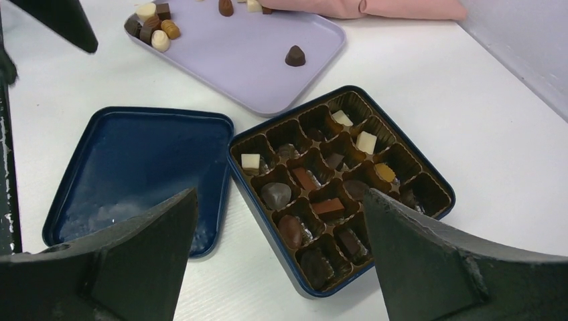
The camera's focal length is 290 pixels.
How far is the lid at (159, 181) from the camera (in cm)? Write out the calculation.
Actual span ~ 19.3 cm
Endpoints: (64, 173), (226, 187)
Apparent span = sqrt((226 - 64)**2 + (187 - 173)**2) = 163 px
Distance = focal length * actual span / apparent span = 290 * 19.3 / 163 = 34.3 cm
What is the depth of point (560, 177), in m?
0.374
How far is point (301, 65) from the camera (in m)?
0.438
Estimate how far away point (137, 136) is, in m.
0.372
